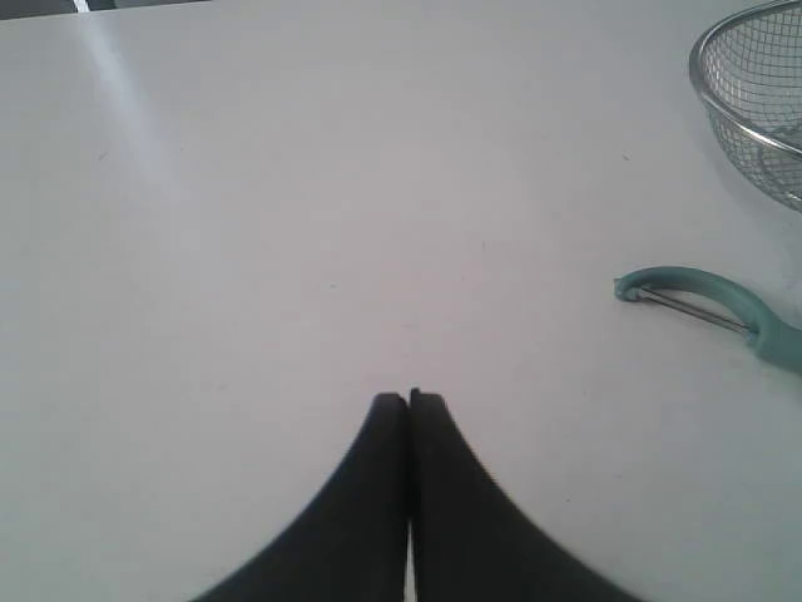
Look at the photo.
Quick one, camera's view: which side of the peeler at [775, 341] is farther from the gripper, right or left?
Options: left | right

right

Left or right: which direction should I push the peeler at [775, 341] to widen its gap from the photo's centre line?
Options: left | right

right

